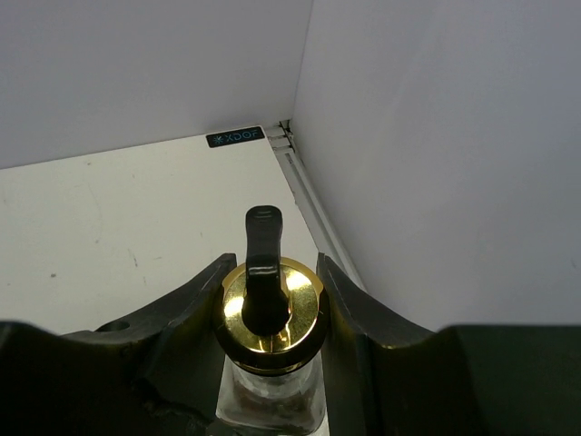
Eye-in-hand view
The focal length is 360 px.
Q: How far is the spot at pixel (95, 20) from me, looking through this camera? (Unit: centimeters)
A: 45.7 cm.
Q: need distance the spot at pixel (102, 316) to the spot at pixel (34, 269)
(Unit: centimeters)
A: 12.7 cm.
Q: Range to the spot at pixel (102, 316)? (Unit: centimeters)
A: 48.9 cm.
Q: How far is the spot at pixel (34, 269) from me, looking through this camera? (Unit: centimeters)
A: 50.9 cm.
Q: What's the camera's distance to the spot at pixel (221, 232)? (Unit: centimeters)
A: 58.0 cm.
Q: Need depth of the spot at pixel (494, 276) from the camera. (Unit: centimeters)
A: 35.7 cm.
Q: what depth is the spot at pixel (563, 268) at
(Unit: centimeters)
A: 29.1 cm.
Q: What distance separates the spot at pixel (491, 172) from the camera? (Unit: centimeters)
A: 33.2 cm.
